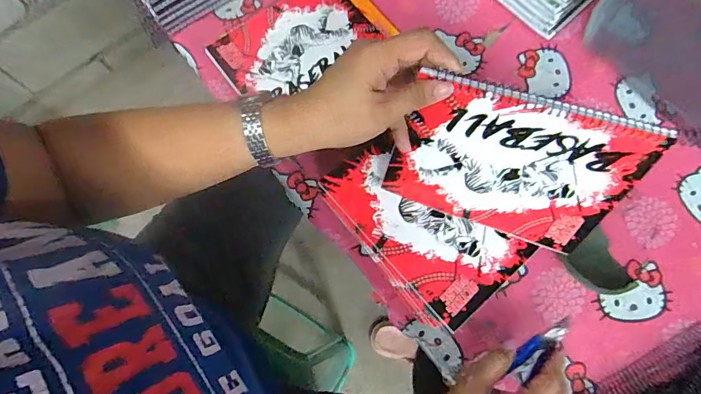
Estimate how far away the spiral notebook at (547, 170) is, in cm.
36.7
